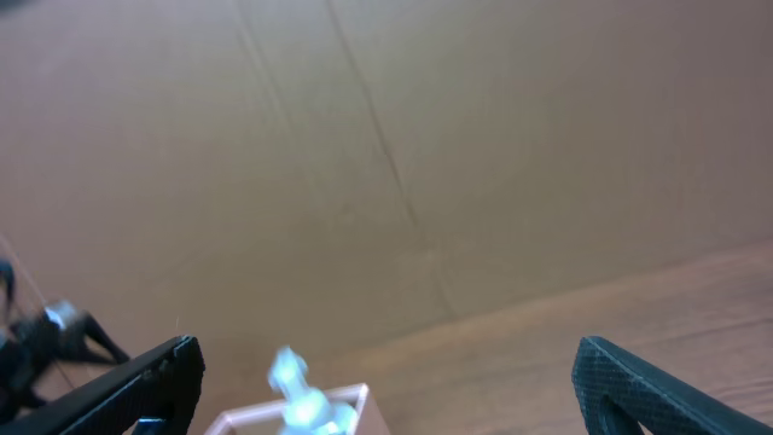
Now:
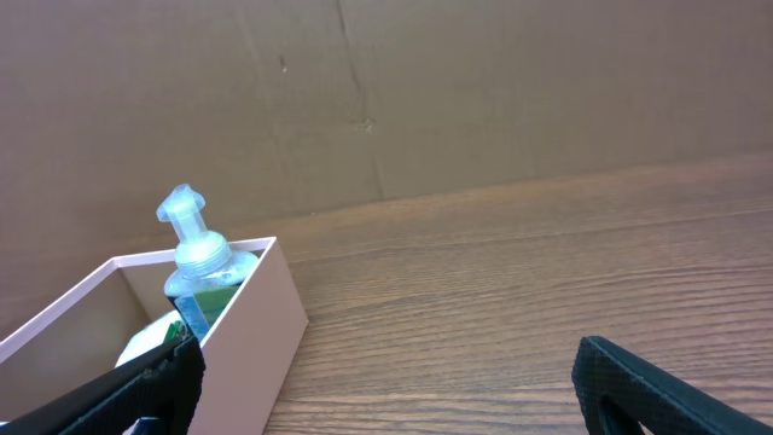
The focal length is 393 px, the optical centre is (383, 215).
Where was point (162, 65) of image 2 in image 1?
[250, 229]
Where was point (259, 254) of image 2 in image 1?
[355, 405]
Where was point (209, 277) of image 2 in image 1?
[314, 431]
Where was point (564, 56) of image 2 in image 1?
[601, 169]
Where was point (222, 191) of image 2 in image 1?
[304, 328]
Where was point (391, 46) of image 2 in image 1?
[440, 185]
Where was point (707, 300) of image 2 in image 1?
out of view
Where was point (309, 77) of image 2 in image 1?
[372, 221]
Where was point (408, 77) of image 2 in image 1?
[460, 208]
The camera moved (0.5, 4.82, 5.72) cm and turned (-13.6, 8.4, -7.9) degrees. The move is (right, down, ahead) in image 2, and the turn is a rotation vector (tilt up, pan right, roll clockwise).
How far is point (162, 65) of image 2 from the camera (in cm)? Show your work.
Match in image 1: (250, 229)
Lens distortion: small
Corrected for the turn = (250, 229) rotated by (13.6, -8.4, 7.9) degrees = (183, 108)
Shift in y = 108 − 65 = 43 px
Pixels from centre = 108 − 215 = -107 px
Depth = (focal length × move down − pixels from centre × move ahead) ÷ shift = (393 × 4.82 − (-107) × 5.72) ÷ 43 = (1894.26 − (-612.04)) ÷ 43 = 2506.3 ÷ 43 = 58.3 cm
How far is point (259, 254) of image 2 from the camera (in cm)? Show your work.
Match in image 1: (355, 405)
Lens distortion: small
Corrected for the turn = (355, 405) rotated by (13.6, -8.4, 7.9) degrees = (282, 294)
Shift in y = 294 − 254 = 40 px
Pixels from centre = 294 − 215 = 79 px
Depth = (focal length × move down − pixels from centre × move ahead) ÷ shift = (393 × 4.82 − 79 × 5.72) ÷ 40 = (1894.26 − 451.88) ÷ 40 = 1442.38 ÷ 40 = 36.1 cm
